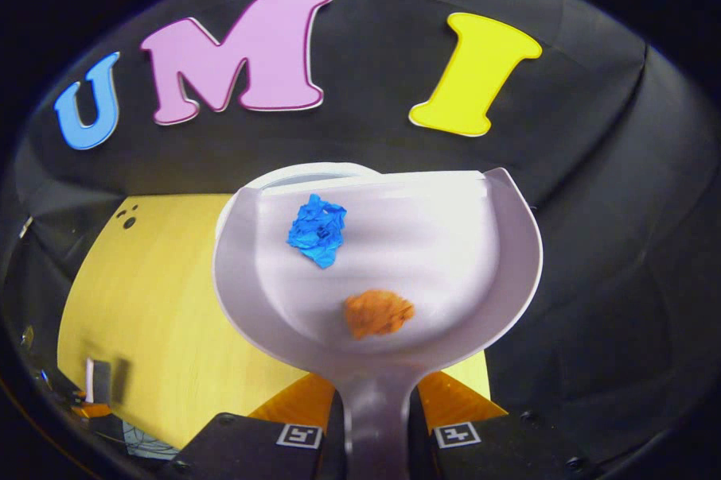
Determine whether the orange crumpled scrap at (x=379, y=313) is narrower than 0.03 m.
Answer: No
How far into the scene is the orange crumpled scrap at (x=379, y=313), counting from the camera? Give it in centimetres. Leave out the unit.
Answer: 15.4
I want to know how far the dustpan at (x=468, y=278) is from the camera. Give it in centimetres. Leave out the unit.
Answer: 15.9
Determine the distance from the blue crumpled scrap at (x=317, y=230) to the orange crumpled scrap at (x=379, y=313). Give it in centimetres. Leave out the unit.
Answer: 7.7
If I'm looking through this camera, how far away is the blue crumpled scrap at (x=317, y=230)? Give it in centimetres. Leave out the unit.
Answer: 17.4
